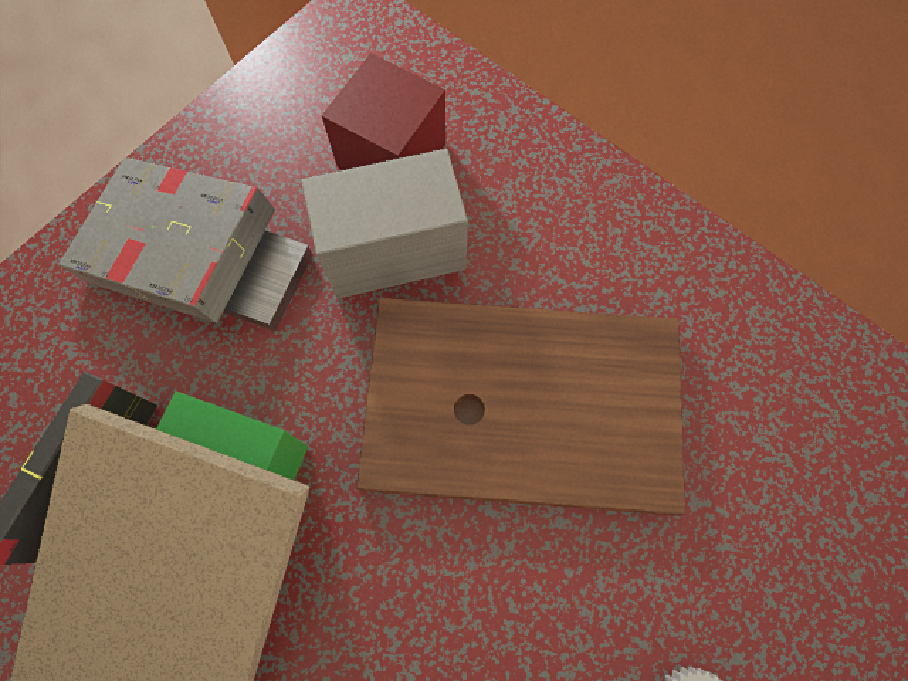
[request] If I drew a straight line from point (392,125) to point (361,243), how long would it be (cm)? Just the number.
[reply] 7
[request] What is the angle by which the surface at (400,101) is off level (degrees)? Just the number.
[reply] 0
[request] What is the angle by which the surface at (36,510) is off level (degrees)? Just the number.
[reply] 90
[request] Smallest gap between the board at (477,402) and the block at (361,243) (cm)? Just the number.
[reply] 1
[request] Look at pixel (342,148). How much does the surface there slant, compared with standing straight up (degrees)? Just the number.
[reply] 0
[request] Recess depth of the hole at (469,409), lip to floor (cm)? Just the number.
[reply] 1
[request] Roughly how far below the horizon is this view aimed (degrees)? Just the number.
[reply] 72
